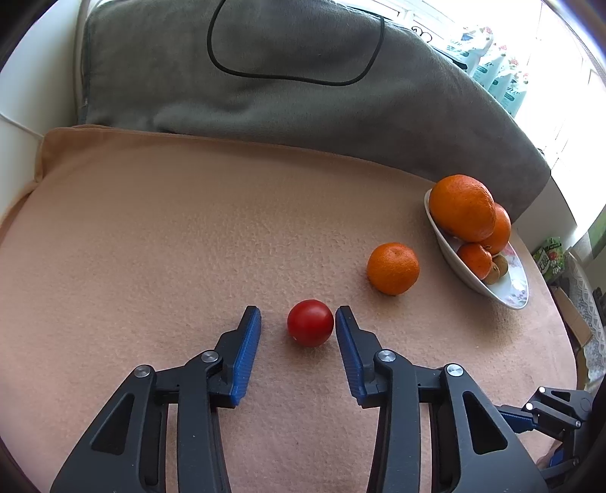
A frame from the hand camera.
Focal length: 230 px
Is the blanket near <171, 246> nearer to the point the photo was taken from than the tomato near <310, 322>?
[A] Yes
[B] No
[B]
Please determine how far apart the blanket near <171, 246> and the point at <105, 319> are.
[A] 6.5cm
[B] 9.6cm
[A]
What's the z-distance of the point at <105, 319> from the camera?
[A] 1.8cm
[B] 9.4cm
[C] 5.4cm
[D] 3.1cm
[B]
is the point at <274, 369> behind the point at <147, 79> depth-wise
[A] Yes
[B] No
[B]
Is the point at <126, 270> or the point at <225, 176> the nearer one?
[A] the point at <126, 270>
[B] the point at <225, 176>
[A]
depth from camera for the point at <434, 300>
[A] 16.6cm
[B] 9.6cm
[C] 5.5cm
[A]
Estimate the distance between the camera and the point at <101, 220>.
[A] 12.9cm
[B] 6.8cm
[A]
